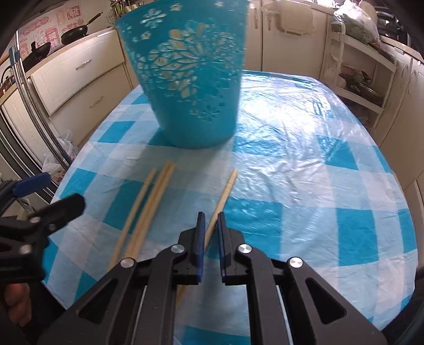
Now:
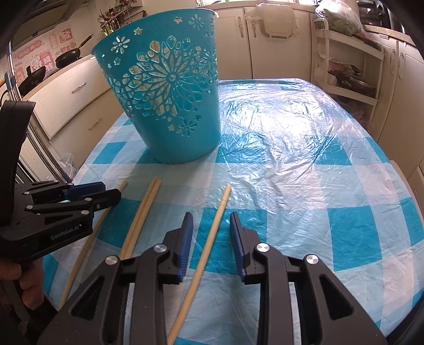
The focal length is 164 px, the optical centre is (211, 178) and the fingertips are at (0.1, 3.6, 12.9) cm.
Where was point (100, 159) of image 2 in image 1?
[106, 138]
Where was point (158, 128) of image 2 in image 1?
[179, 110]
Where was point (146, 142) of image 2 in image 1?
[161, 124]
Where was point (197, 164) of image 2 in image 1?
[213, 151]
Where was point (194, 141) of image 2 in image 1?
[213, 128]
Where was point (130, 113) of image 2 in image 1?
[150, 92]
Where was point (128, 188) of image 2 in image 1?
[139, 170]
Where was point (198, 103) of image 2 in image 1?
[225, 90]
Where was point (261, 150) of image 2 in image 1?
[277, 145]
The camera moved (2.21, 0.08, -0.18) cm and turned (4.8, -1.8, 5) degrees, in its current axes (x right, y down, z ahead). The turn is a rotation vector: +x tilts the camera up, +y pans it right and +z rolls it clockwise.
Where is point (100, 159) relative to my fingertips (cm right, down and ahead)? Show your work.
In image 1: (106, 138)
Lens distortion: too large to triangulate
Depth ≈ 23.3 cm
Right of the camera ≈ -19.2 cm
Down from the camera ≈ -3.1 cm
From the fingertips = (right, down, depth) - fingertips = (-19.2, -3.1, 23.3) - (0.1, 3.6, 12.9) = (-19.3, -6.7, 10.4) cm
Between the fingers? no
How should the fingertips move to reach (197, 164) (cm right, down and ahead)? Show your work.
In image 1: (213, 151)
Lens distortion: small
Without the rotation = (213, 151) rotated by (-4.8, 1.8, -5) degrees = (216, 165)
Disparity in x = 216 - 197 = 19 px
Pixels from centre = 216 - 211 = 5 px
Depth = (focal length × move right - pixels from centre × move ahead) / disparity = (164 × 2.21 - 5 × (-0.18)) / 19 = (362.44 - (-0.9)) / 19 = 363.34 / 19 = 19.1 cm
Right of the camera = (x - centre x) × depth / focal length = (197 - 211) × 19.1 / 164 = -1.6 cm
Down from the camera = (y - centre y) × depth / focal length = (164 - 178) × 19.1 / 164 = -1.6 cm
From the fingertips = (right, down, depth) - fingertips = (-1.6, -1.6, 19.1) - (0.1, 3.6, 12.9) = (-1.7, -5.2, 6.2) cm
Between the fingers? no
